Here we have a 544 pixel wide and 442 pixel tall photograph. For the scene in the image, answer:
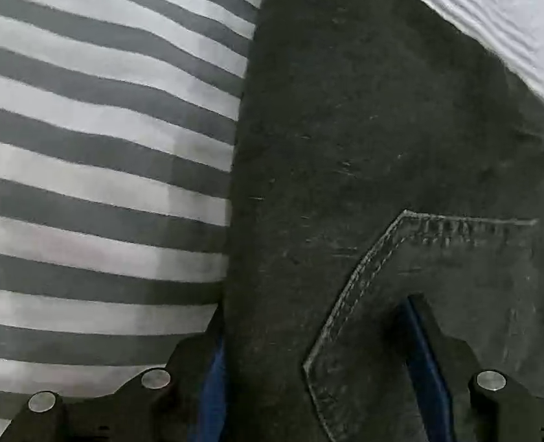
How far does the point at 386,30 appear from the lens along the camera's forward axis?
0.480ft

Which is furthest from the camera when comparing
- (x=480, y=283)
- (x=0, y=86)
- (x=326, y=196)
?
(x=480, y=283)

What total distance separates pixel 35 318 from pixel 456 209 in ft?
0.505

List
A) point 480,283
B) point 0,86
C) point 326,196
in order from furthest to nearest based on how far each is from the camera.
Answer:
point 480,283, point 326,196, point 0,86

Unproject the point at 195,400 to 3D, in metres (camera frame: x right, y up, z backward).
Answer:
(-0.017, -0.038, -0.079)

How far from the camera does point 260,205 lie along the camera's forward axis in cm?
11.7

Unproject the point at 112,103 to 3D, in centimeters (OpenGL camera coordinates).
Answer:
(-4.8, 3.4, -10.9)

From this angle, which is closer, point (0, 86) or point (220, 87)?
point (0, 86)

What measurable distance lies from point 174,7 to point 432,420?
14.9 centimetres

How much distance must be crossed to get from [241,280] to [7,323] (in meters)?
0.068

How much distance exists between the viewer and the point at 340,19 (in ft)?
0.451

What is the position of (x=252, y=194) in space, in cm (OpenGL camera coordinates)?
(-0.6, 0.8, -11.7)

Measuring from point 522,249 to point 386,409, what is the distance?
108mm

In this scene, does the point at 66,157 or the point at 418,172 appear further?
the point at 418,172

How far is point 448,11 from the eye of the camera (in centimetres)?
24.6

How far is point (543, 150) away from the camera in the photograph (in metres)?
0.180

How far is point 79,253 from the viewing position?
0.099 metres

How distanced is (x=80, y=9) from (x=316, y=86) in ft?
0.280

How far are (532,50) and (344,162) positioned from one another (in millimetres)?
390

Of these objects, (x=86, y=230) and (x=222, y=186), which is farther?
(x=222, y=186)

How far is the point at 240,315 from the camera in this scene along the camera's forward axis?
0.110 metres

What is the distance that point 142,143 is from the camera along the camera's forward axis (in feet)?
0.370

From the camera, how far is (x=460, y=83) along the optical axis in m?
0.163
